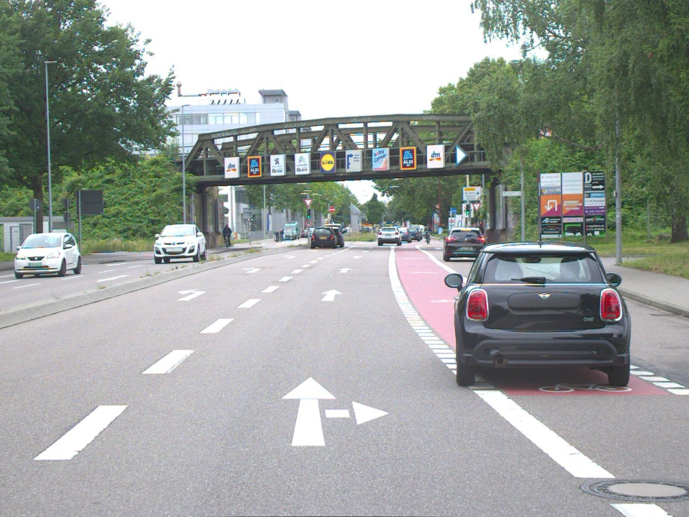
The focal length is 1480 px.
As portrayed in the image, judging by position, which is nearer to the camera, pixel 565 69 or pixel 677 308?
pixel 677 308

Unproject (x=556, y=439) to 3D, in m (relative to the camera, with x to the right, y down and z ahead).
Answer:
(1.56, 1.32, 10.88)

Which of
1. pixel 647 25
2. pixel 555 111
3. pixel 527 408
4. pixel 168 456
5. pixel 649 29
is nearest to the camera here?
pixel 168 456

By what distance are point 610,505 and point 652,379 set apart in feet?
23.5

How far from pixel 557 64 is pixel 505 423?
51.4 m

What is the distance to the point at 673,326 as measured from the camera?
2341 cm

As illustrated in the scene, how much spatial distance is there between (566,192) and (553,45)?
1559 centimetres

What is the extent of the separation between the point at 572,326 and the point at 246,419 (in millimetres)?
3397

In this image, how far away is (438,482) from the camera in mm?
9017

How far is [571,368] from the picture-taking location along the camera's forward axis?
1347cm

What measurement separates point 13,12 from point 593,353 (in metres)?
62.0

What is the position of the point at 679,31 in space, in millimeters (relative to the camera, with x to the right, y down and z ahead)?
(8449, -5679, 37351)

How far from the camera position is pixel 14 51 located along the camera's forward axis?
247 ft

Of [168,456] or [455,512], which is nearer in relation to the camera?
[455,512]

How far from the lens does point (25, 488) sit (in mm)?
8649

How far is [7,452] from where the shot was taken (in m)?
10.0

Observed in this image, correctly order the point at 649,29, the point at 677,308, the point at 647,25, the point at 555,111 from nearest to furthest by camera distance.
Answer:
1. the point at 677,308
2. the point at 649,29
3. the point at 647,25
4. the point at 555,111

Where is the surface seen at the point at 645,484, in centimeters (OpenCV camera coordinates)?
(183, 136, 900)

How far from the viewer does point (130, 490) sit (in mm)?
8617

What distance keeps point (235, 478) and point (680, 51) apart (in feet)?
97.7

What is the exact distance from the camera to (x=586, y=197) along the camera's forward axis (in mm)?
77313

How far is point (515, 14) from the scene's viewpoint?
66.0 meters

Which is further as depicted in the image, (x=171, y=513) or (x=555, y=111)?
(x=555, y=111)
